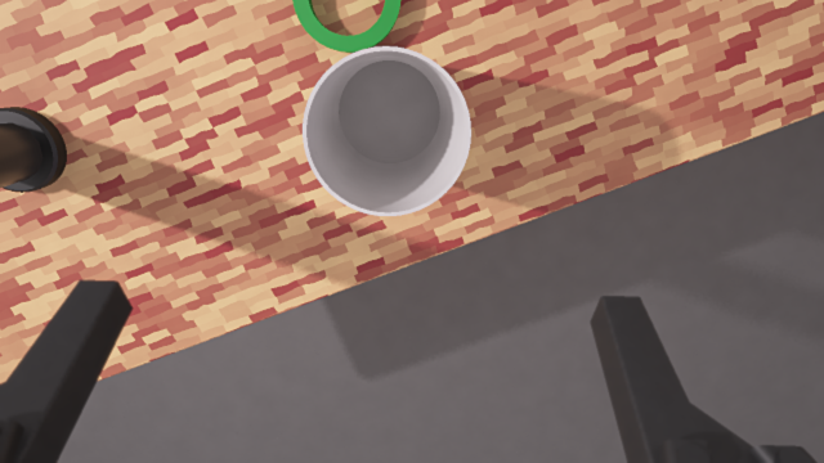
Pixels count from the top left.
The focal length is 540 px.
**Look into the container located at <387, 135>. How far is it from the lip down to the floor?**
19.7 centimetres

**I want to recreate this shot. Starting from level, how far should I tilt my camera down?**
73 degrees

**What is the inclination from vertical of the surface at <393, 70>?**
90 degrees

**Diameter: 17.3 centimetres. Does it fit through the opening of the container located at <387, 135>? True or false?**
false

